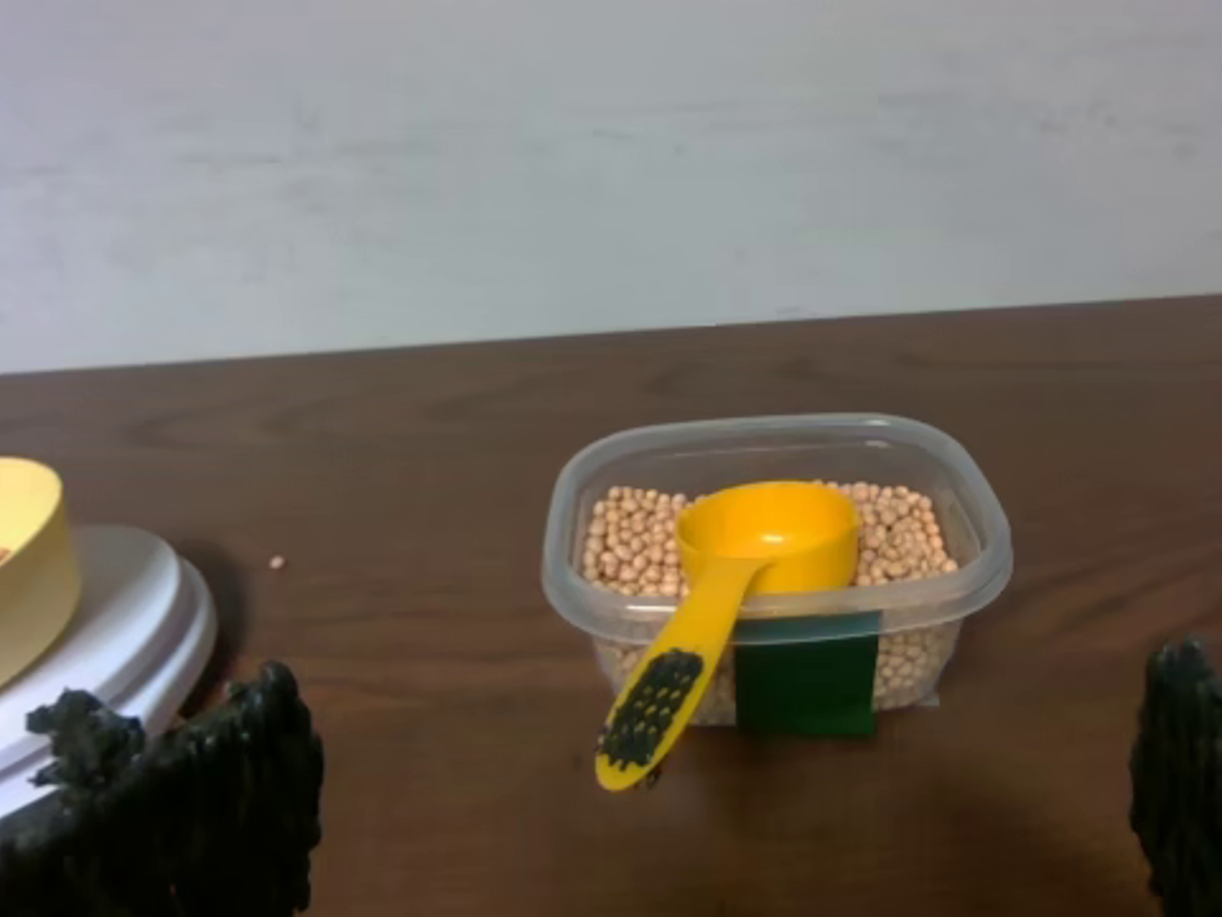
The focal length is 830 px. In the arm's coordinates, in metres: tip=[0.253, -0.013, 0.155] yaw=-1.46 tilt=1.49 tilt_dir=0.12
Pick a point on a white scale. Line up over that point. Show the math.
White scale: pixel (131, 653)
Going straight down, the gripper lands: below the image
Gap right in the image ≈ -0.218 m
Gap up in the image ≈ 0.156 m
Image right, in the arm's axes = (cos(yaw), sin(yaw)) = (cos(-1.46), sin(-1.46)) = (0.111, -0.994)
Image up, in the arm's axes = (-sin(yaw), cos(yaw)) = (0.994, 0.111)
Move = gap right · image right + gap up · image up = -0.218 · (0.111, -0.994) + 0.156 · (0.994, 0.111) = (0.131, 0.234) m
Goal = tip + move = (0.253, -0.013) + (0.131, 0.234) = (0.384, 0.221) m
Length of the move = √(0.131² + 0.234²) = 0.268 m
Lined up already (within 0.02 m)? 0.268 ≥ 0.02, so no
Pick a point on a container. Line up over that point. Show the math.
Container: pixel (701, 457)
Going straight down, the gripper lands: below the image
Gap right in the image ≈ -0.010 m
Gap up in the image ≈ 0.230 m
Image right, in the arm's axes = (cos(yaw), sin(yaw)) = (cos(-1.46), sin(-1.46)) = (0.111, -0.994)
Image up, in the arm's axes = (-sin(yaw), cos(yaw)) = (0.994, 0.111)
Move = gap right · image right + gap up · image up = -0.010 · (0.111, -0.994) + 0.230 · (0.994, 0.111) = (0.228, 0.035) m
Goal = tip + move = (0.253, -0.013) + (0.228, 0.035) = (0.481, 0.022) m
Length of the move = √(0.228² + 0.035²) = 0.231 m
Lined up already (within 0.02 m)? 0.231 ≥ 0.02, so no
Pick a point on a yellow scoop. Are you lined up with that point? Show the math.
Yellow scoop: pixel (770, 533)
Going straight down, the gripper lands: below the image
Gap right in the image ≈ 0.015 m
Gap up in the image ≈ 0.181 m
Image right, in the arm's axes = (cos(yaw), sin(yaw)) = (cos(-1.46), sin(-1.46)) = (0.111, -0.994)
Image up, in the arm's axes = (-sin(yaw), cos(yaw)) = (0.994, 0.111)
Move = gap right · image right + gap up · image up = 0.015 · (0.111, -0.994) + 0.181 · (0.994, 0.111) = (0.182, 0.005) m
Goal = tip + move = (0.253, -0.013) + (0.182, 0.005) = (0.435, -0.008) m
Length of the move = √(0.182² + 0.005²) = 0.182 m
Lined up (within 0.02 m)? 0.182 ≥ 0.02, so no
